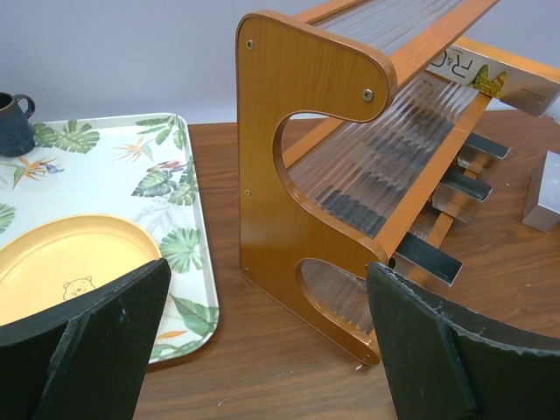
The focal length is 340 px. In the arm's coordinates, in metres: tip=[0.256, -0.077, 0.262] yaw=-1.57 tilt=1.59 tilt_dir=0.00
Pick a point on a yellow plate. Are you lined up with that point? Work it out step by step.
Yellow plate: pixel (71, 255)
Going straight down, the gripper lands at: (258, 411)
Offset right in the picture ~ -0.237 m
Offset up in the picture ~ 0.163 m
Picture right, in the arm's axes = (cos(yaw), sin(yaw)) = (cos(-1.57), sin(-1.57)) = (0.001, -1.000)
Picture up, in the arm's axes = (-sin(yaw), cos(yaw)) = (1.000, 0.001)
Move = offset right * picture right + offset up * picture up = -0.237 * (0.001, -1.000) + 0.163 * (1.000, 0.001) = (0.163, 0.237) m
Goal = tip + move = (0.256, -0.077) + (0.163, 0.237) = (0.419, 0.160) m
Length of the move = sqrt(0.163**2 + 0.237**2) = 0.288 m
Lined up (within 0.02 m)? 0.288 >= 0.02, so no
